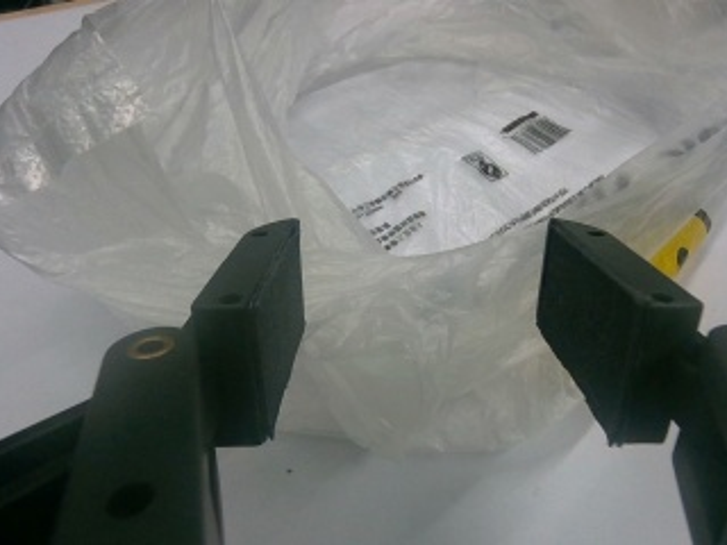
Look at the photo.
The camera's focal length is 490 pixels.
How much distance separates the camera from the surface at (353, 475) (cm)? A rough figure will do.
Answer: 16 centimetres
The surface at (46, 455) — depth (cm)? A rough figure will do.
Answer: 7 centimetres
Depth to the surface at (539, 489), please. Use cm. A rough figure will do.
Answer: 15 centimetres
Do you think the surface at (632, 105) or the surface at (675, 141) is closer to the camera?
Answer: the surface at (675, 141)
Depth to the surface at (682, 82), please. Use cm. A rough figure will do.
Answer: 28 centimetres
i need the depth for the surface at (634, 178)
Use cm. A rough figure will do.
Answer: 20 centimetres
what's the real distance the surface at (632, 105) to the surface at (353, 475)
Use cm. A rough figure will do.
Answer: 28 centimetres
